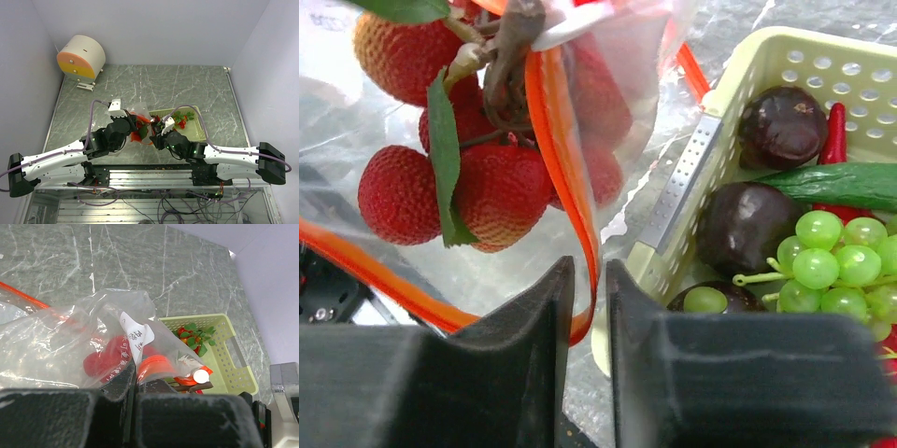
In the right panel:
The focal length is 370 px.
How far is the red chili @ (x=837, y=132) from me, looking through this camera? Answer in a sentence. From the lens, the red chili @ (x=837, y=132) is about 0.222 metres away.
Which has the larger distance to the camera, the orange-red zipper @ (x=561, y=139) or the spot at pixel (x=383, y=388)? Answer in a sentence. Between the spot at pixel (x=383, y=388) and the orange-red zipper @ (x=561, y=139), the one that lies farther from the camera is the orange-red zipper @ (x=561, y=139).
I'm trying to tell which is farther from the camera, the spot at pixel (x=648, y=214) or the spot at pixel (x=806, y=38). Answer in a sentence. Out of the spot at pixel (x=648, y=214) and the spot at pixel (x=806, y=38), the one further from the camera is the spot at pixel (x=648, y=214).
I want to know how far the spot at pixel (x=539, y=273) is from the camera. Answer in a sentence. Along the camera's viewing axis, the spot at pixel (x=539, y=273) is 0.288 metres out.
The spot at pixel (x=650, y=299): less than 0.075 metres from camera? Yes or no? No.
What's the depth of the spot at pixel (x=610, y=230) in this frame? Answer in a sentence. The camera is separated from the spot at pixel (x=610, y=230) by 0.283 metres.
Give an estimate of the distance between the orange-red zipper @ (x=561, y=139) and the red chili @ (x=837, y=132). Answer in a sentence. The straight-line distance between the orange-red zipper @ (x=561, y=139) and the red chili @ (x=837, y=132) is 0.187 metres.
